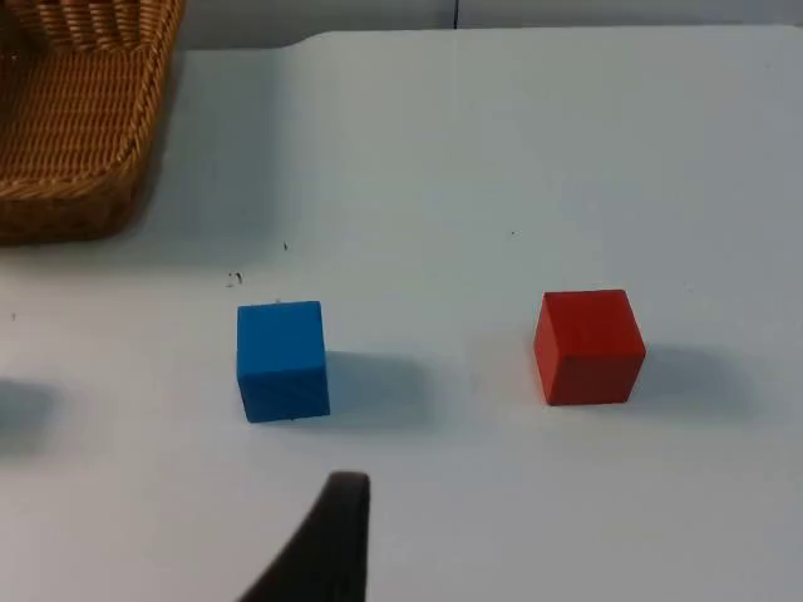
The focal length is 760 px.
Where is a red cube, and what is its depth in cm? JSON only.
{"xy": [589, 346], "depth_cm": 43.4}
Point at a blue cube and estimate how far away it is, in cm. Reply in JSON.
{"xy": [281, 359], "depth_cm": 42.8}
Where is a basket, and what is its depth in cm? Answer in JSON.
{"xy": [77, 138], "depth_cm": 62.8}
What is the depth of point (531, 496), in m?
0.43
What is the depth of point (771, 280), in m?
0.54
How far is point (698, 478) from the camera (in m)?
0.44
